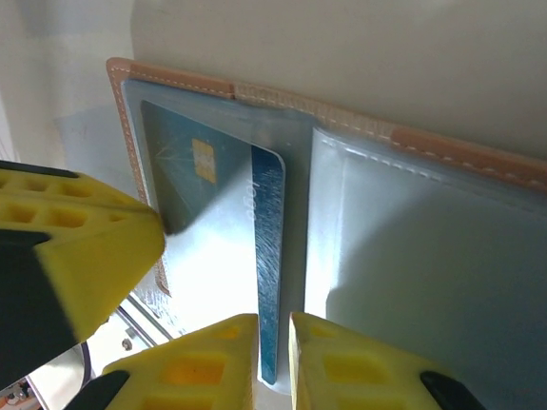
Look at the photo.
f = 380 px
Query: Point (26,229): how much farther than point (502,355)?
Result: 0.031 m
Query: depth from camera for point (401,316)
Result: 0.072 m
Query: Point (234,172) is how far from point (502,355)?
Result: 0.064 m
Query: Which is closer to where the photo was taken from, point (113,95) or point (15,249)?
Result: Point (15,249)
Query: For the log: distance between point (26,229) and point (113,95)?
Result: 0.062 m
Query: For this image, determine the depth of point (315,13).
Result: 0.069 m
